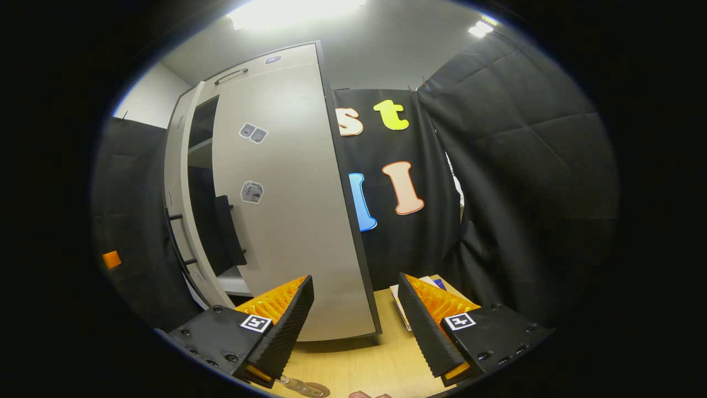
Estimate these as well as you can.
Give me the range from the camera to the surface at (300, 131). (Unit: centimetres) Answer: Estimated at 27.9 centimetres.
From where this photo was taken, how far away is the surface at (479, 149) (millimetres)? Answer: 613 millimetres.
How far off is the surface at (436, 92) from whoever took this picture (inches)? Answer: I'd say 29.8 inches.
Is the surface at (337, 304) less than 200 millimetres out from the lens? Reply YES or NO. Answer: NO
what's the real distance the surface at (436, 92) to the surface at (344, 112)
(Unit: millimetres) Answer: Around 577 millimetres.
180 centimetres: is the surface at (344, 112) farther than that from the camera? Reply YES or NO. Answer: NO
